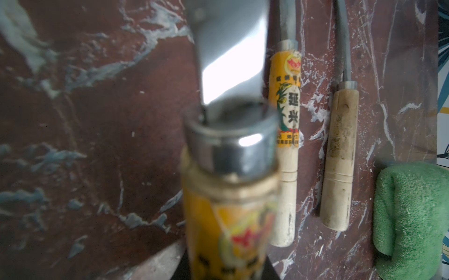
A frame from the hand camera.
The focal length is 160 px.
Which direction and how far sideways to align the fingertips with the green rag?
Just about 22.8cm right.
I need the approach-axis distance from the fingertips to the green rag.
9.0cm.
